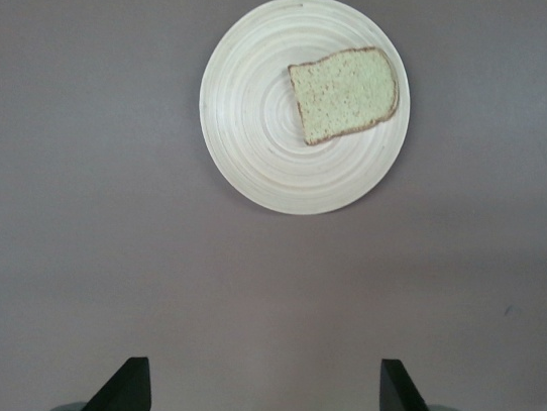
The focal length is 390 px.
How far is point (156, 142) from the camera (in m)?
0.621
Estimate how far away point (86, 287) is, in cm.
67.5
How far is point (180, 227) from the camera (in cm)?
64.6
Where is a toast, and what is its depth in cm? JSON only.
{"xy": [344, 93], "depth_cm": 55.9}
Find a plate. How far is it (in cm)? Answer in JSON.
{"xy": [255, 118], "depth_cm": 59.5}
